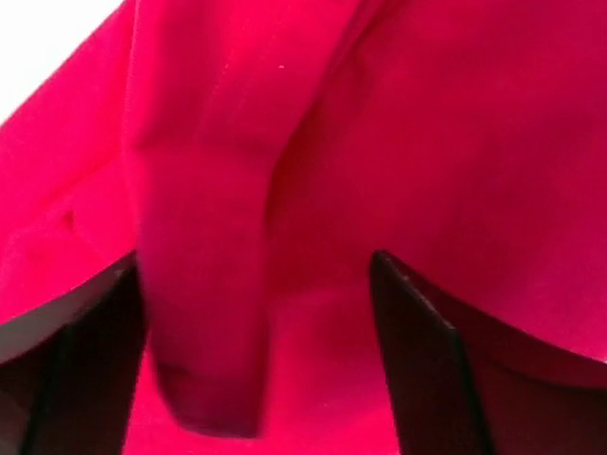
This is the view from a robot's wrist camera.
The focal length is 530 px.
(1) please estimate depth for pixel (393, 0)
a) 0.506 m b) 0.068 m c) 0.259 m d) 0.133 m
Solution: d
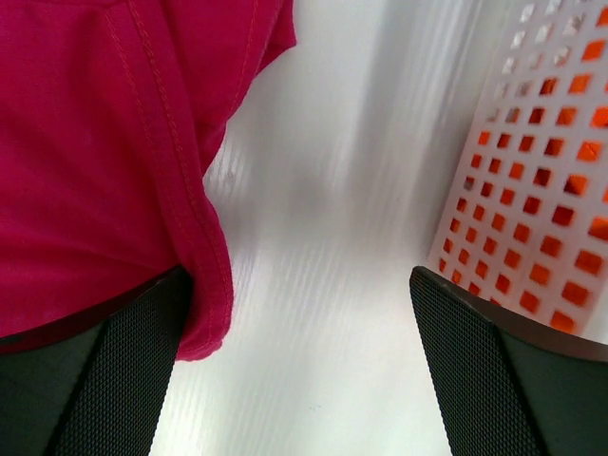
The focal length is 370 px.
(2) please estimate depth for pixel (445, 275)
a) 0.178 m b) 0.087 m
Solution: a
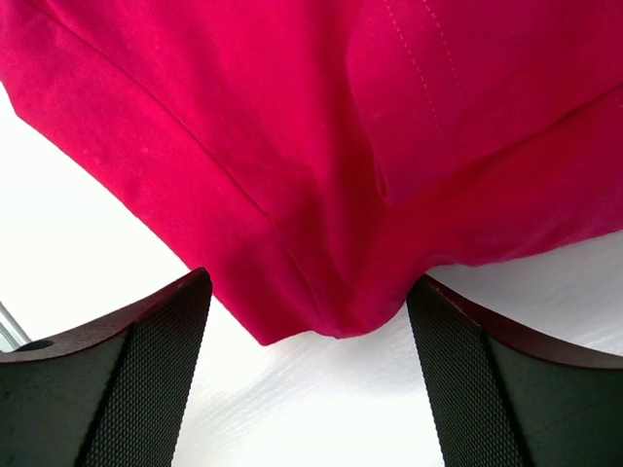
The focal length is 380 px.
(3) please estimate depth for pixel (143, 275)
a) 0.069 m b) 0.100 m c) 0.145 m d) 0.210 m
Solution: d
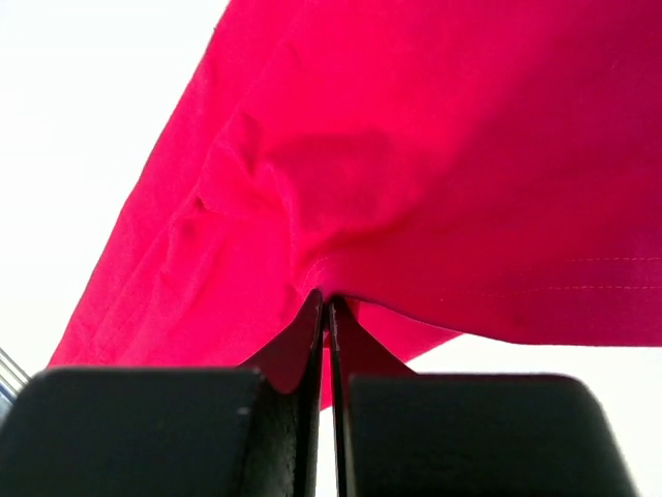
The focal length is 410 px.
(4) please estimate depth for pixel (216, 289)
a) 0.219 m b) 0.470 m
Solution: a
